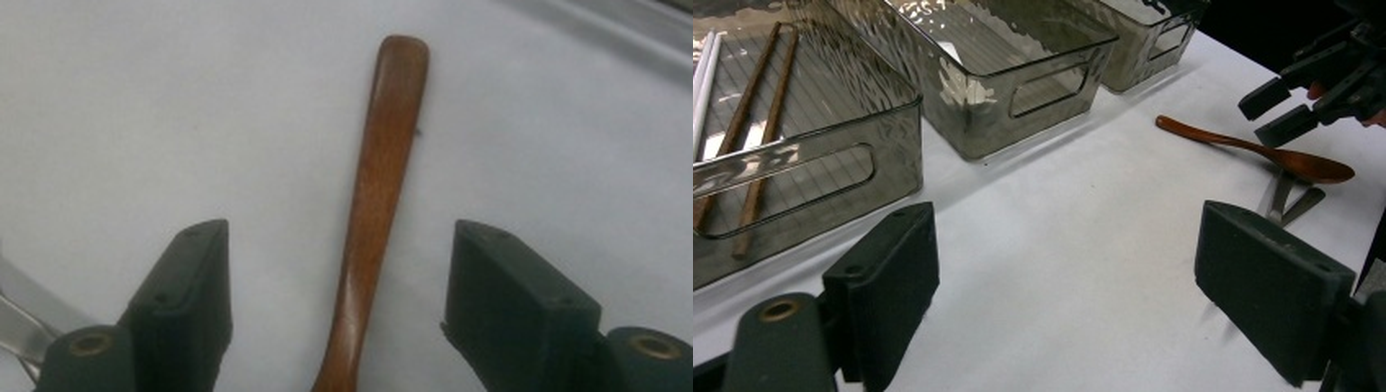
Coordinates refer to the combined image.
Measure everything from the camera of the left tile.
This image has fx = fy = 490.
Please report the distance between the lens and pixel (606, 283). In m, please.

Approximately 0.139 m.

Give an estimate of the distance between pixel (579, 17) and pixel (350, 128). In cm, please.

Approximately 8.0 cm.

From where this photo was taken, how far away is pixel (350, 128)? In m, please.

Approximately 0.155 m.

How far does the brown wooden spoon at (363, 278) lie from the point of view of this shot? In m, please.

Approximately 0.135 m.

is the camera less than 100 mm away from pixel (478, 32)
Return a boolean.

False

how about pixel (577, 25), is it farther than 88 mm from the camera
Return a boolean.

True

